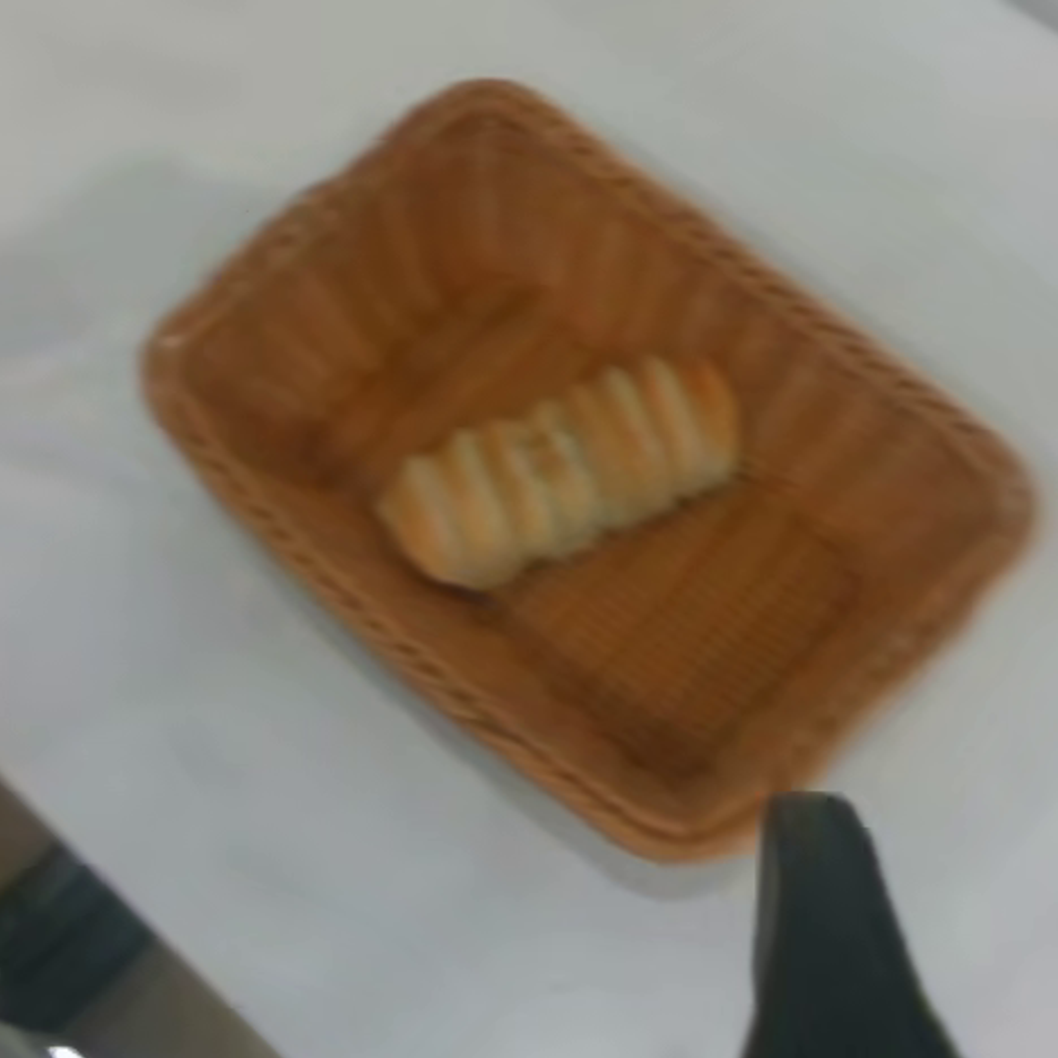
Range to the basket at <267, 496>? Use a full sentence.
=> The z-distance from the camera to the basket at <267, 496> is 50 centimeters.
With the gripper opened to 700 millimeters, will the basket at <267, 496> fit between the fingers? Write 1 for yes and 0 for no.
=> 1
